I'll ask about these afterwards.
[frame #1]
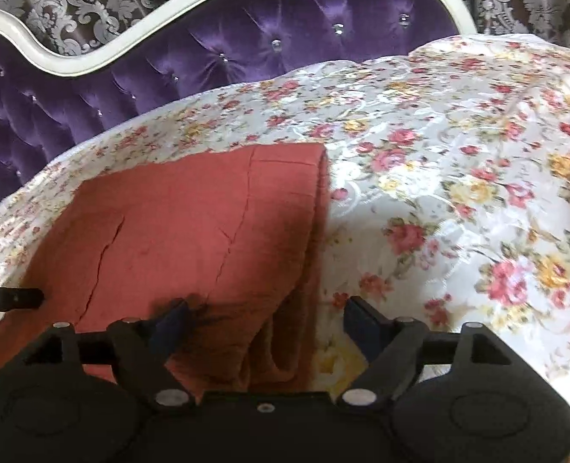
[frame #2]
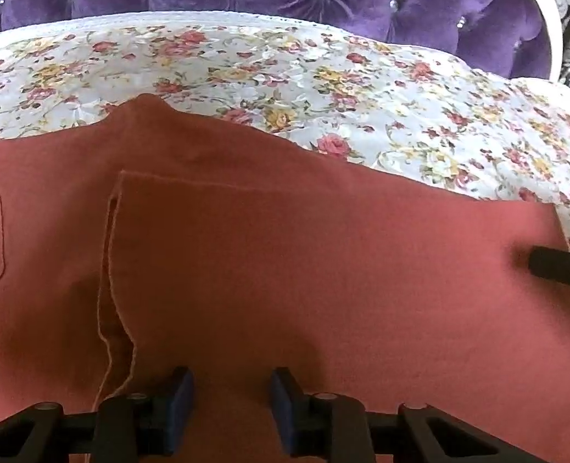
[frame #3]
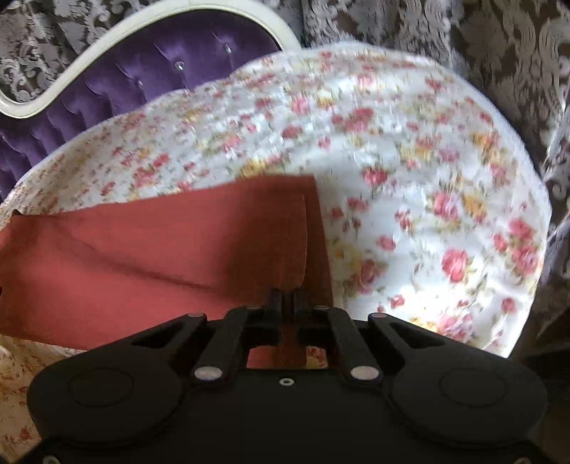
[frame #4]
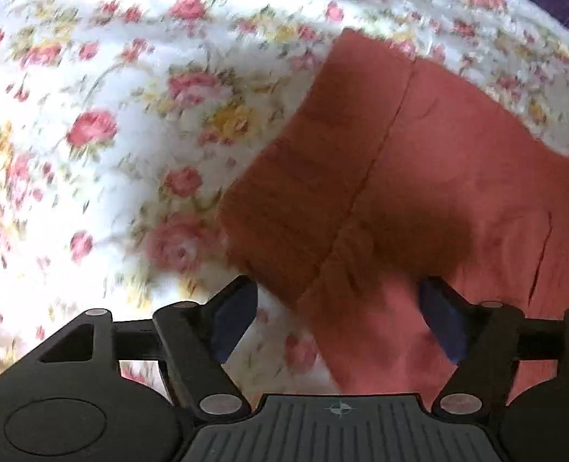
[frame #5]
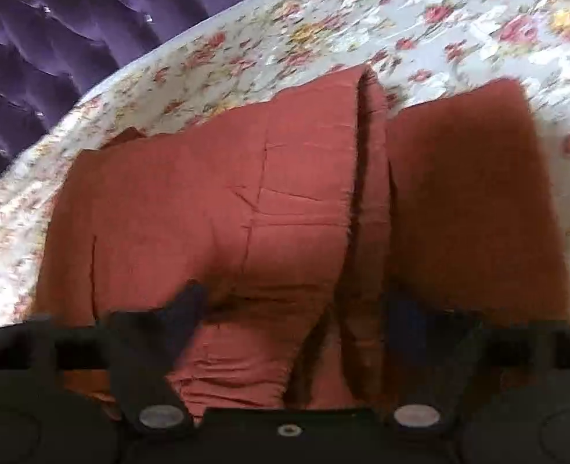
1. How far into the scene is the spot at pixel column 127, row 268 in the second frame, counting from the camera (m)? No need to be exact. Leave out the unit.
0.15
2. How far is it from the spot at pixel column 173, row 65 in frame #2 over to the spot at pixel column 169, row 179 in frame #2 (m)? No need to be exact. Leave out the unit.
0.18
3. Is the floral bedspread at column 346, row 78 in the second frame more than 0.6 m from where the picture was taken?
no
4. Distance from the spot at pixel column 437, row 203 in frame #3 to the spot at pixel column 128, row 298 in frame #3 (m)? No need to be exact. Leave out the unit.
0.25
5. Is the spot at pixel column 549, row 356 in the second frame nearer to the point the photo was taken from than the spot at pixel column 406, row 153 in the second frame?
yes
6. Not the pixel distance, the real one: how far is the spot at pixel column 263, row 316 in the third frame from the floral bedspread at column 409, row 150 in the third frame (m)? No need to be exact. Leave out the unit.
0.21
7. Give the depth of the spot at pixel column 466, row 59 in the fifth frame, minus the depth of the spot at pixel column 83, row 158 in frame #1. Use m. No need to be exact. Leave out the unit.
-0.27
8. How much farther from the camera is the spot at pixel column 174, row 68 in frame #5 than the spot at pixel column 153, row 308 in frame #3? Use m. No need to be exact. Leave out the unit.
0.28
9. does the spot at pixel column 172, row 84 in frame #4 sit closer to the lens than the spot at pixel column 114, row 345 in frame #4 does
no
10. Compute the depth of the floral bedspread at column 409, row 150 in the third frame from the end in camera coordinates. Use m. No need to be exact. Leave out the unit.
0.22
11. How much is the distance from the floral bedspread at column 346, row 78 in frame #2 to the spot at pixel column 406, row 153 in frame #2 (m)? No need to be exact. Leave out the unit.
0.11
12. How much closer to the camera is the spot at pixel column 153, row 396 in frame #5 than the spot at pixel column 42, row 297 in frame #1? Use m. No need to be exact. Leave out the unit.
0.13
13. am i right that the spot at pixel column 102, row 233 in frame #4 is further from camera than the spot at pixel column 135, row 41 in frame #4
no
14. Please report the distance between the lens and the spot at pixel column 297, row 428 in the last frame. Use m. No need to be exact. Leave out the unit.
0.06
